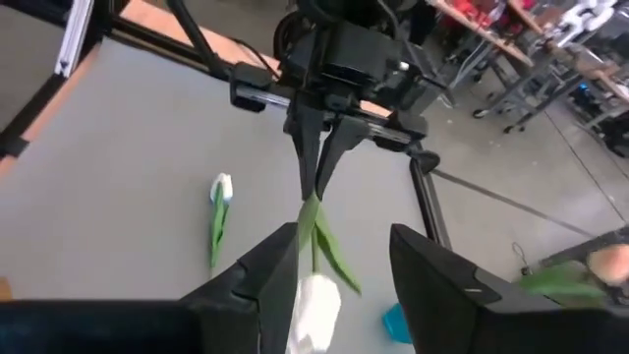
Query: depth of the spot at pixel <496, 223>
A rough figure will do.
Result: ~249 cm
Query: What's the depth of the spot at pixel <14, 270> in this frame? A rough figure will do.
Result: ~33 cm
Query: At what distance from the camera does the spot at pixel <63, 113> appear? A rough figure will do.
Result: ~46 cm
